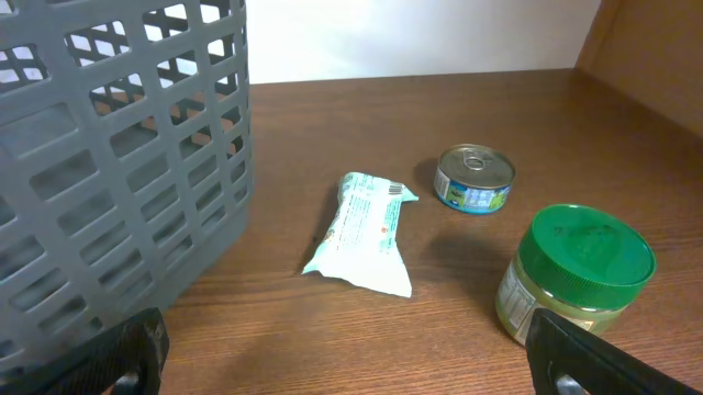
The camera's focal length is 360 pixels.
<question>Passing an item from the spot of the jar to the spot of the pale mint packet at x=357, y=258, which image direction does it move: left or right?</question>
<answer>Left.</answer>
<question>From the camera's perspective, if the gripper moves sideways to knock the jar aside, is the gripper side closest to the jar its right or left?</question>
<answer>Right.</answer>
